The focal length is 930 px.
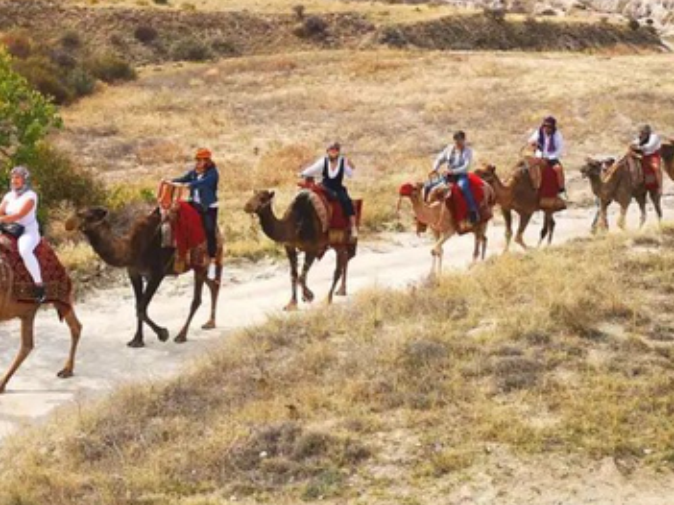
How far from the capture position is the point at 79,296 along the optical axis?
16726mm

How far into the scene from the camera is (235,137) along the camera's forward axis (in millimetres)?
33433

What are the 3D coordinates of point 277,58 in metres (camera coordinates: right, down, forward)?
(-3.37, -10.87, 51.81)

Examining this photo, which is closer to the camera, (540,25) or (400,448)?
(400,448)

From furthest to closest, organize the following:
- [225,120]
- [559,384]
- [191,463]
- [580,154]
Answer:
[225,120], [580,154], [559,384], [191,463]

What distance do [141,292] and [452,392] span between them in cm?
547

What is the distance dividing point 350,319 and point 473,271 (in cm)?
331

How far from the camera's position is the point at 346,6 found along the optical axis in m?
69.4

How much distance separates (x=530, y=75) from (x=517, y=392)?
117 feet

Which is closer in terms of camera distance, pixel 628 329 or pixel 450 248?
pixel 628 329

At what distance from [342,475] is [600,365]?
4.15 m

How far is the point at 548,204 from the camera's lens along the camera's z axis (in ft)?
67.8

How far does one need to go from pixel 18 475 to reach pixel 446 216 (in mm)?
10265

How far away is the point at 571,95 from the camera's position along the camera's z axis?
3976cm

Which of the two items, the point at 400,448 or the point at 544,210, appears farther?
the point at 544,210

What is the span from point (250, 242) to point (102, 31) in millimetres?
41496

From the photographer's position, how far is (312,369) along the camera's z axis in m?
12.4

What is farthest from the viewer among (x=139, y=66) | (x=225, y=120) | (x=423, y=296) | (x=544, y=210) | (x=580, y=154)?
(x=139, y=66)

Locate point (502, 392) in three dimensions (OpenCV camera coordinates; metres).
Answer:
(1.91, 1.66, 11.51)

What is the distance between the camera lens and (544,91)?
41.1m

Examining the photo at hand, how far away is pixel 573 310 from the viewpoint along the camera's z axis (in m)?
13.6

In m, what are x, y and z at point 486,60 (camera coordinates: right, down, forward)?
(7.68, -10.12, 50.44)

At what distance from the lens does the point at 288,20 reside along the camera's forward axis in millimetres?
64544
